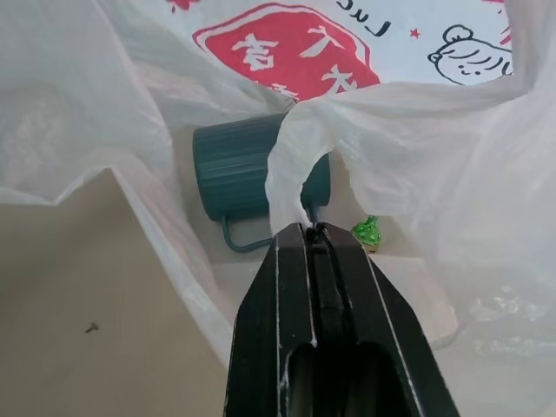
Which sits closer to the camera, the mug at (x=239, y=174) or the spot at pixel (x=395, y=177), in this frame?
The spot at pixel (x=395, y=177).

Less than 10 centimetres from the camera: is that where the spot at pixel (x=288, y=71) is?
No.

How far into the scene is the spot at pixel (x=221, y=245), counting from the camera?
Approx. 24.7 centimetres.

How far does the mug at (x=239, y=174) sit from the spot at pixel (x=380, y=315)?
Approx. 18.4 centimetres.

